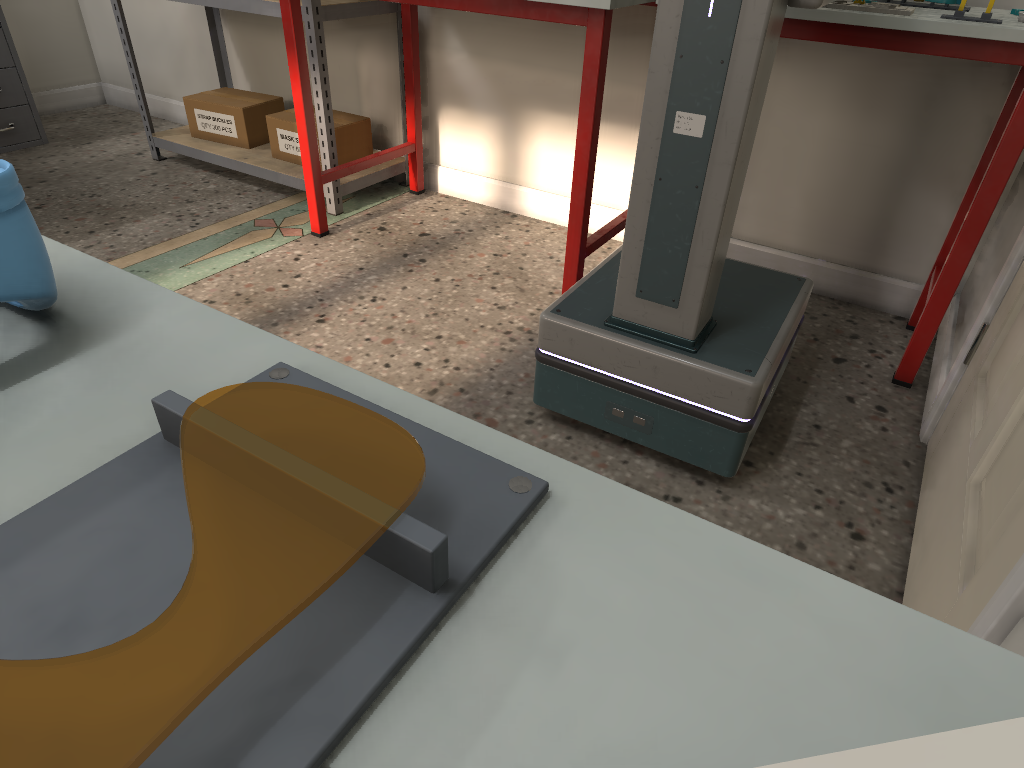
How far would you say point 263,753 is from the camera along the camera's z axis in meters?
0.121

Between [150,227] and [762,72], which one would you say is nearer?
[762,72]

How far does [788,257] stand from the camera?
1.956m

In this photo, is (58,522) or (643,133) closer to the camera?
(58,522)

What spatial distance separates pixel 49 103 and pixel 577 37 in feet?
8.783

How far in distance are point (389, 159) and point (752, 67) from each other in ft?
5.247

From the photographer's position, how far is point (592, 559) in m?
0.166

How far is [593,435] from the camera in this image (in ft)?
4.547

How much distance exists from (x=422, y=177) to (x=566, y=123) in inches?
24.27

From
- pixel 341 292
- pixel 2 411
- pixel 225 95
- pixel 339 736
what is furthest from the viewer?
pixel 225 95

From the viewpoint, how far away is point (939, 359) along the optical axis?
1.574 m

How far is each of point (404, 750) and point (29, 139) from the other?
345.7cm

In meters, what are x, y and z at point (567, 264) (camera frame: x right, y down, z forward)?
(0.140, -0.303, 1.691)

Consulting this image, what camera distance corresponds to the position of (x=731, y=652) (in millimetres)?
146

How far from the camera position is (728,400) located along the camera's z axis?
1.164m

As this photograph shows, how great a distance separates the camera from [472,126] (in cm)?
232.7

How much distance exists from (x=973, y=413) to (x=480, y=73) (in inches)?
69.97

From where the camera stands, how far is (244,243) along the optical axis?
2.084 m

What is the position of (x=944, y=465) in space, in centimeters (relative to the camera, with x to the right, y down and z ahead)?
(74.5, 14.0, 115.0)

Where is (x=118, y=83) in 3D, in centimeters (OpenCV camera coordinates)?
(-192.9, -147.3, 327.5)

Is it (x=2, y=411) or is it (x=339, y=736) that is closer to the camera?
(x=339, y=736)

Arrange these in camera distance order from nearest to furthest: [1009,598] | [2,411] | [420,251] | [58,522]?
[58,522] < [2,411] < [1009,598] < [420,251]

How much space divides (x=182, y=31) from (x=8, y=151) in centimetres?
86.2
